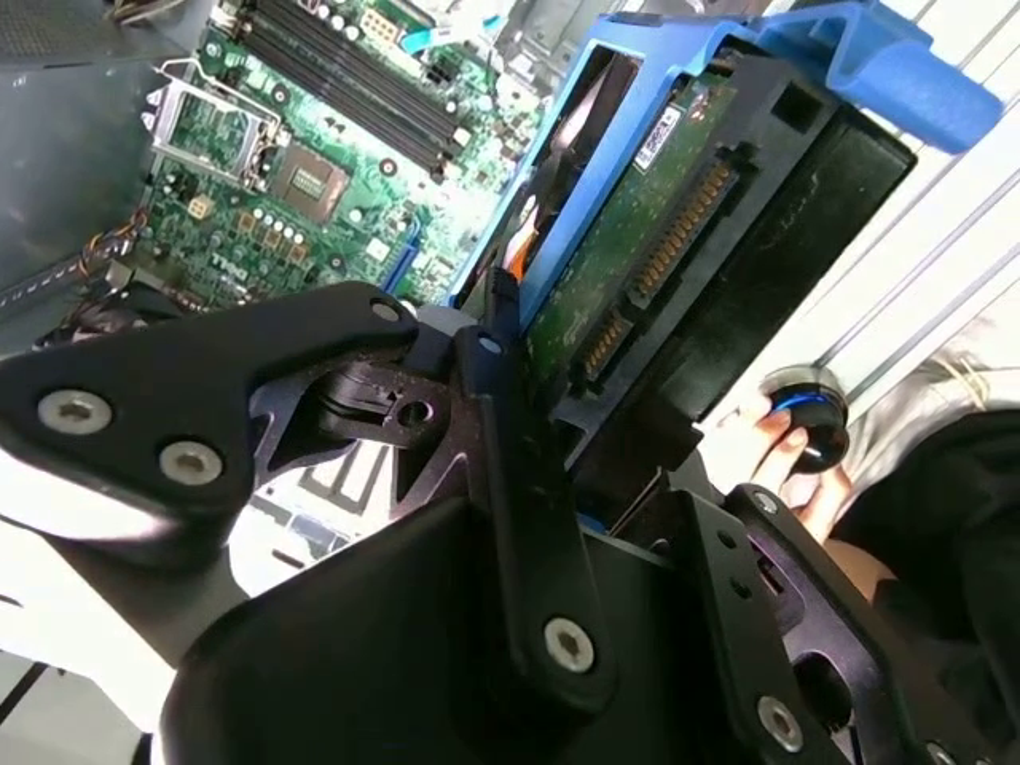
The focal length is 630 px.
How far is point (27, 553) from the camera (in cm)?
6.4
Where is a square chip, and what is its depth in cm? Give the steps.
Location: (309, 184)
Edges: (279, 168), (338, 199)
Size in pixels = √((338 - 279)² + (199 - 168)²) = 67 px
True size ≈ 4.1 cm
Depth = focal length · true size / size in pixels = 630 · 4.1 / 67 = 38.6 cm
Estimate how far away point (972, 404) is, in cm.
69.2
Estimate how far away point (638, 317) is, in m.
0.11
